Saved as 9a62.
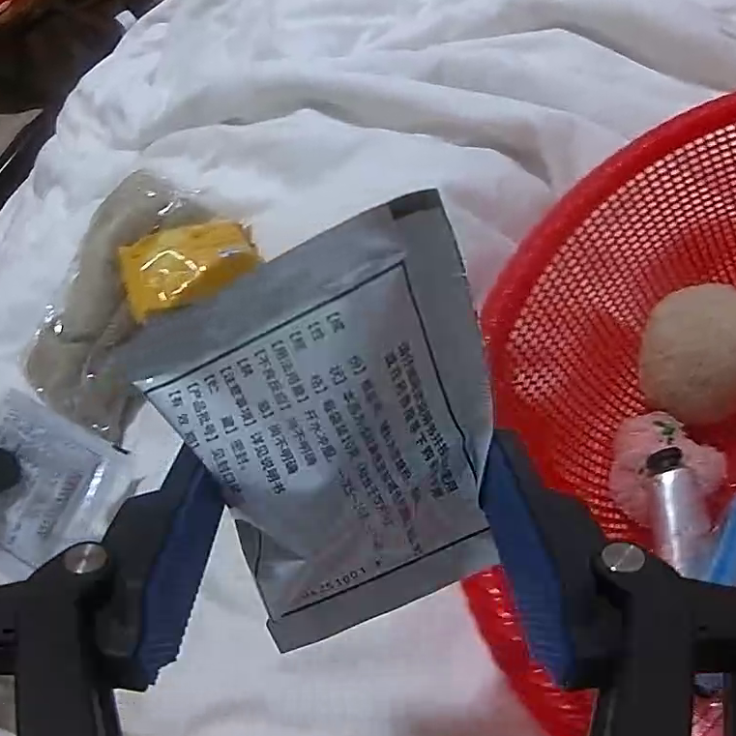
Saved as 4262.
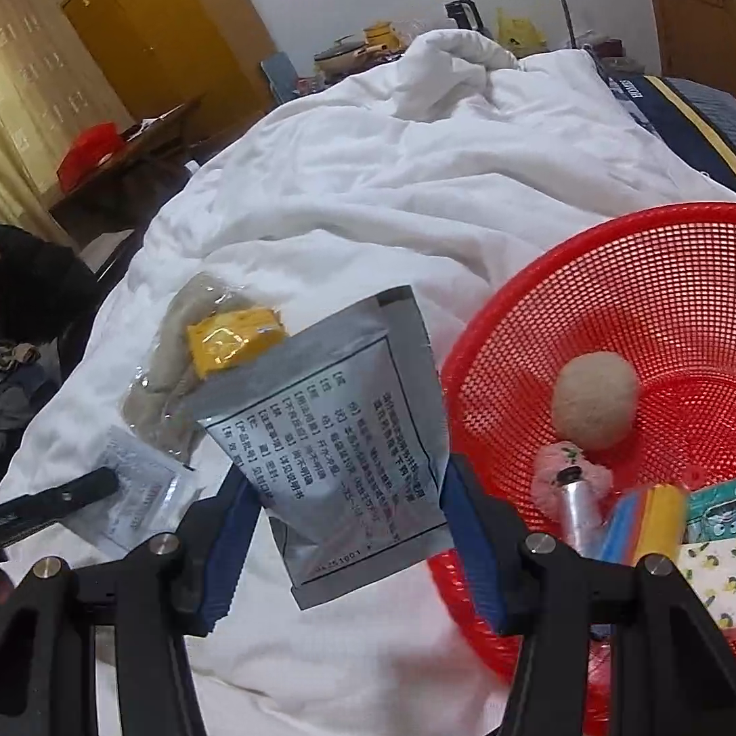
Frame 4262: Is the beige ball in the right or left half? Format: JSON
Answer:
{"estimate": "right"}
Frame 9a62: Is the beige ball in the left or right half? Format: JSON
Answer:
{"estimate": "right"}
